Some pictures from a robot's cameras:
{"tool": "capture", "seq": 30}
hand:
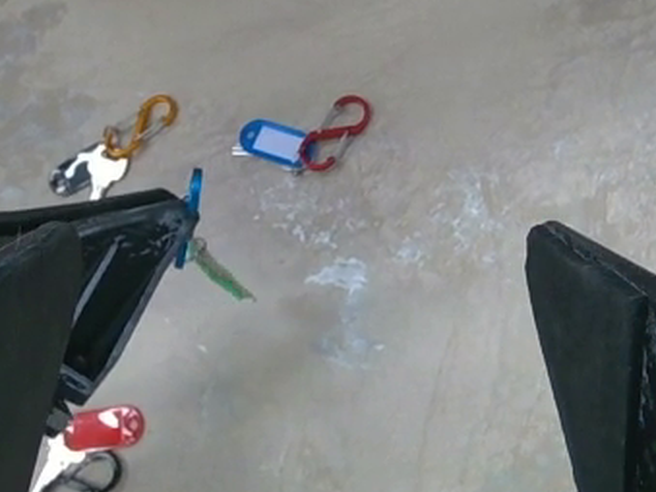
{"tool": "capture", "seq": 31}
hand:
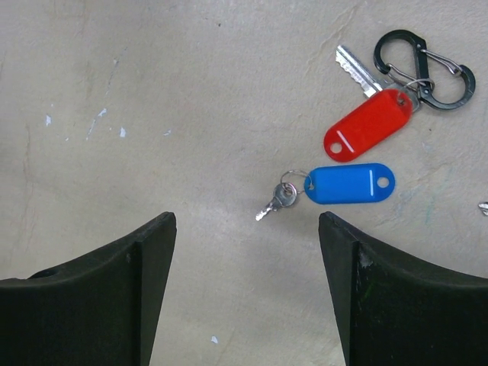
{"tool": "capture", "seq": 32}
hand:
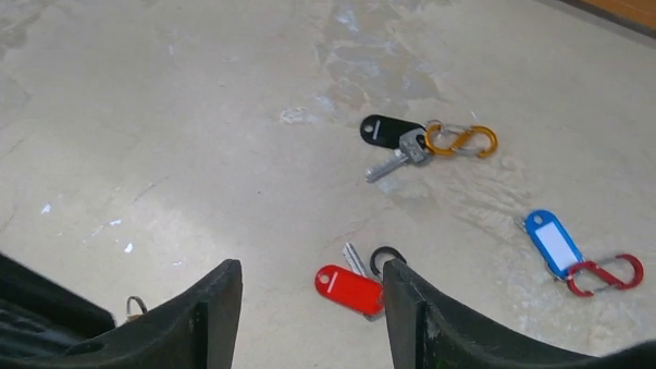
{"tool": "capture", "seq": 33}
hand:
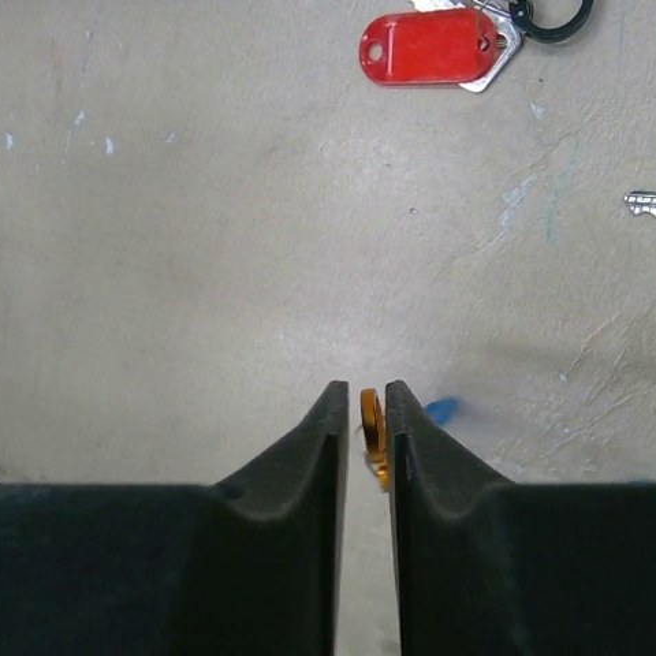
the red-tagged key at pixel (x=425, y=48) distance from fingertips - 11.6cm
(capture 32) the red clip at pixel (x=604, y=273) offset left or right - 18.7cm right
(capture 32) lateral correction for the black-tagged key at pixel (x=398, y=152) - right
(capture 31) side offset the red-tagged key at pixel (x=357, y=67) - 5.9cm right
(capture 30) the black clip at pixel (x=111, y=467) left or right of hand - left
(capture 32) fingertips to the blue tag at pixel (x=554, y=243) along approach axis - 8.3cm
